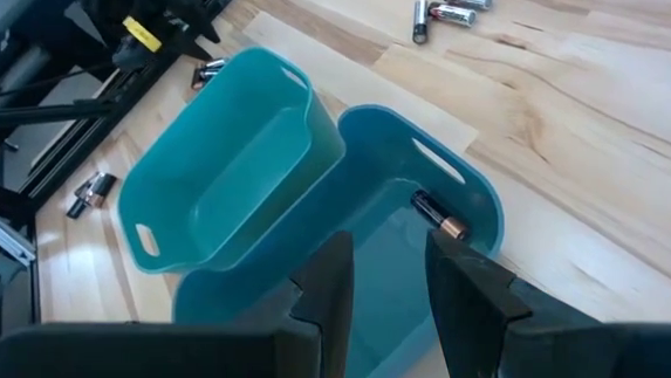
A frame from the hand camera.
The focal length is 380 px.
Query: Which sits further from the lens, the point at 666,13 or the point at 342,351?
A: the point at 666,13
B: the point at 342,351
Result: A
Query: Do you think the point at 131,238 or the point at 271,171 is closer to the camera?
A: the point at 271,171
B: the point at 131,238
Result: B
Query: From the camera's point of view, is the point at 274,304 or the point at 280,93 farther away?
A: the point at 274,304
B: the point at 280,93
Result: B
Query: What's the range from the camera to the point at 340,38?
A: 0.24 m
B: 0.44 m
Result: B
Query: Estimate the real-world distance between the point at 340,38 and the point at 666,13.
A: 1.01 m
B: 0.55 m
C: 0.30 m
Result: C
